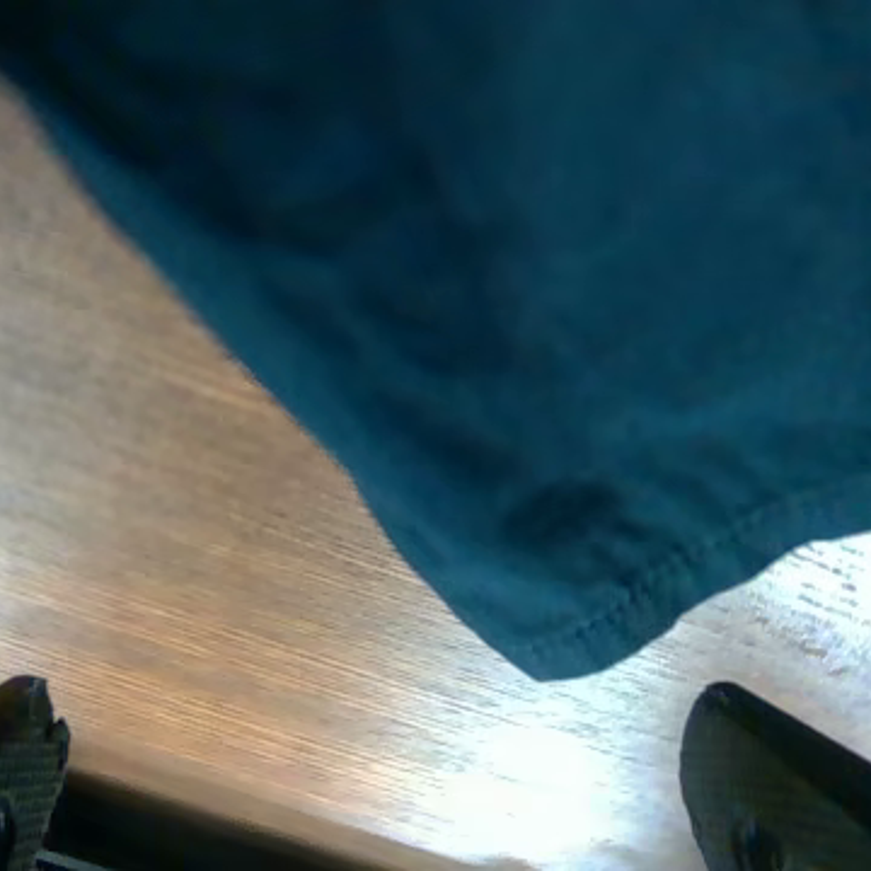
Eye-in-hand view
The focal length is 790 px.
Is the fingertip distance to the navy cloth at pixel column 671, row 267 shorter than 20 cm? Yes.
